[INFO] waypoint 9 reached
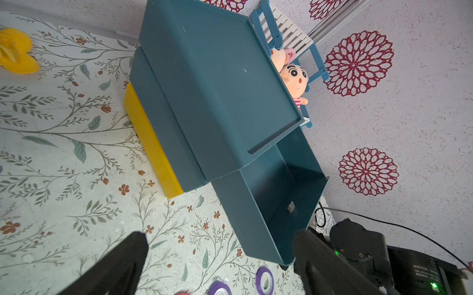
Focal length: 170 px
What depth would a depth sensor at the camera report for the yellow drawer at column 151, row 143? 0.288 m
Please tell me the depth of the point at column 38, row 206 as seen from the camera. 0.223 m
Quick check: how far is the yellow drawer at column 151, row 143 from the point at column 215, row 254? 0.246 m
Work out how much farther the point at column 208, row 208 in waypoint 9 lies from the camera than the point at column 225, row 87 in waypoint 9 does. 0.174 m
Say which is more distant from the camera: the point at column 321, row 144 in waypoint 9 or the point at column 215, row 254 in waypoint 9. the point at column 321, row 144 in waypoint 9
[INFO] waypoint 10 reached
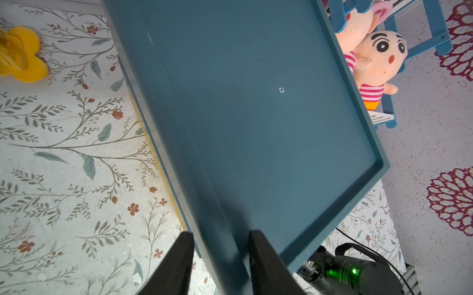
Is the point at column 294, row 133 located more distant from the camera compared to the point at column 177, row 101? yes
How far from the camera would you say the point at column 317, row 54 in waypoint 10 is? 0.148 m
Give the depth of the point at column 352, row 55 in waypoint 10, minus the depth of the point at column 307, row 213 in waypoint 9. 0.117 m
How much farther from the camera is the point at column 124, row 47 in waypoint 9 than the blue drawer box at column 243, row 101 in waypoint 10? 0.272 m
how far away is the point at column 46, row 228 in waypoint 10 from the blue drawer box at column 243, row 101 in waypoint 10 0.305 m
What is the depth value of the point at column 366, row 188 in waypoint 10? 0.142 m
